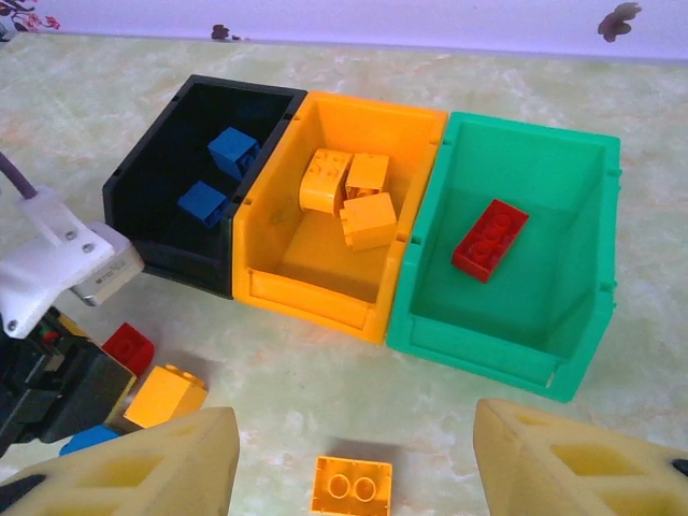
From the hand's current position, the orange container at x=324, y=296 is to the left.
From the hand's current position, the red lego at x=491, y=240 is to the right.
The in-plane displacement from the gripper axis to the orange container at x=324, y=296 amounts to 1.8 centimeters left and 7.5 centimeters down.
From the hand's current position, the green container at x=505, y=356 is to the right.
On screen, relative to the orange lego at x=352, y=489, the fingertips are higher.
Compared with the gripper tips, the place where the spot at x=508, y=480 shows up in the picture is lower.
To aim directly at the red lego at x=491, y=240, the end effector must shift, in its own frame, down.
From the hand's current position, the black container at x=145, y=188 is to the left.
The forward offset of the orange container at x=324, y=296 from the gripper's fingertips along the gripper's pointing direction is 18.8 centimeters.
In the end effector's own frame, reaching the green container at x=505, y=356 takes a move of 9.8 centimeters right, 9.5 centimeters down and 14.5 centimeters forward.
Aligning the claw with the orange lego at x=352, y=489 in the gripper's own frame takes 0.1 centimeters right and 16.4 centimeters down.
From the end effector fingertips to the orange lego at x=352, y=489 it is 19.4 centimeters.
